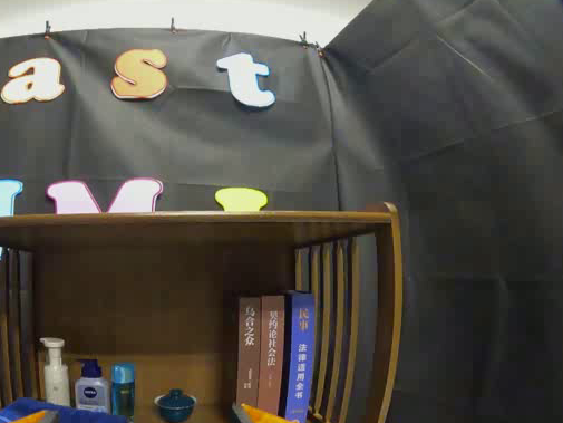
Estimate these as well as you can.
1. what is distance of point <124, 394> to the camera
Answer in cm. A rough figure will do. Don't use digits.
forty-seven centimetres
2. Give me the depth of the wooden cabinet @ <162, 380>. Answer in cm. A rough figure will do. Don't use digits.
sixty-one centimetres
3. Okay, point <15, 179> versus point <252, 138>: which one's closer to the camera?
point <15, 179>
